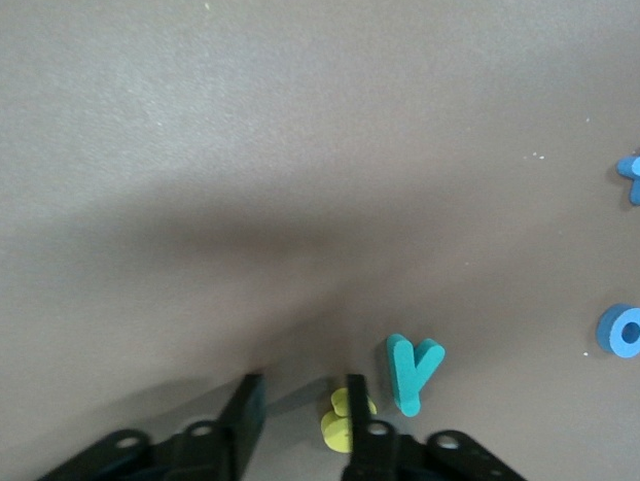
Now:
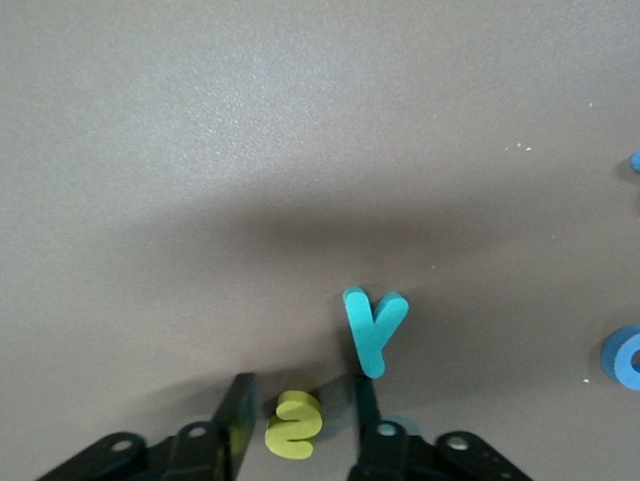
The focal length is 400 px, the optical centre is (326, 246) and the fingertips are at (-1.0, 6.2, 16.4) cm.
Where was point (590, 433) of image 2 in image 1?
[590, 399]
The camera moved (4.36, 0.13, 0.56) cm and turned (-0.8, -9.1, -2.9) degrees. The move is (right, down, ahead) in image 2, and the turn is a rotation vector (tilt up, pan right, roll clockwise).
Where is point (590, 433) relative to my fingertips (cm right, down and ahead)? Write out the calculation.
Match in image 1: (590, 399)
Lens distortion: small
Corrected for the turn = (590, 399) rotated by (0.8, 9.1, 2.9) degrees = (681, 428)
Parallax in x = 681 − 590 = 91 px
Pixels from centre = 681 − 326 = 355 px
Depth = (focal length × move right − pixels from centre × move ahead) ÷ parallax = (400 × 4.36 − 355 × 0.56) ÷ 91 = (1744 − 198.8) ÷ 91 = 1545.2 ÷ 91 = 17.0 cm
Right of the camera ≈ 11.4 cm
Down from the camera ≈ 8.0 cm
Offset = (right, down, depth) − fingertips = (11.4, 8.0, 17.0) − (-1.0, 6.2, 16.4) = (12.4, 1.8, 0.6) cm
Between the fingers? no
